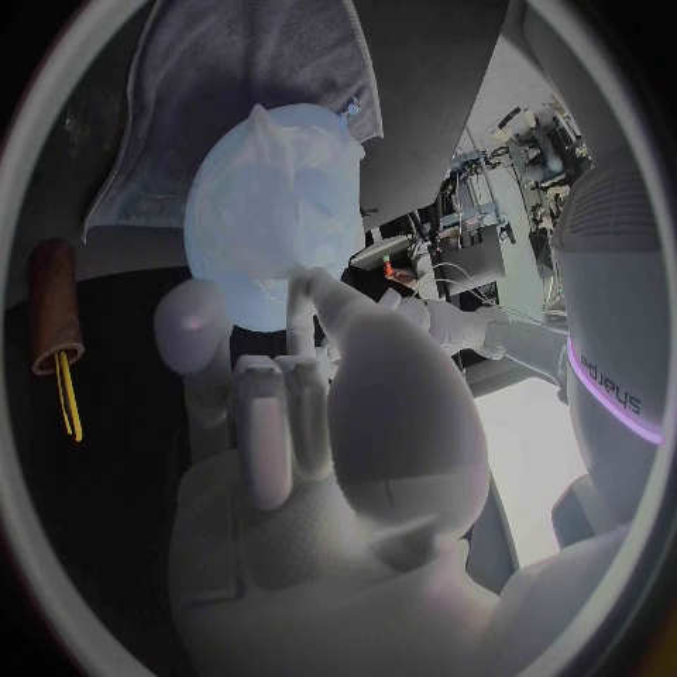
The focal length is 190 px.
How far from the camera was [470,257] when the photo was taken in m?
1.149

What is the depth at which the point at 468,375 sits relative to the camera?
7.734 feet

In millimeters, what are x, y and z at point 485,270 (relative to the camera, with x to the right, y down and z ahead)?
(1128, -401, 1109)

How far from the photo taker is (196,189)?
0.122 metres

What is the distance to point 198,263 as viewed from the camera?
15.2 centimetres

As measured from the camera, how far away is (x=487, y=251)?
1086mm

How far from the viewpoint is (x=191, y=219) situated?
0.131 meters

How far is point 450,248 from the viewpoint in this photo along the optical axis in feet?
3.965

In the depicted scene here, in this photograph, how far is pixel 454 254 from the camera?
119.9cm

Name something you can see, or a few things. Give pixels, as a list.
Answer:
- balloon [260,212]
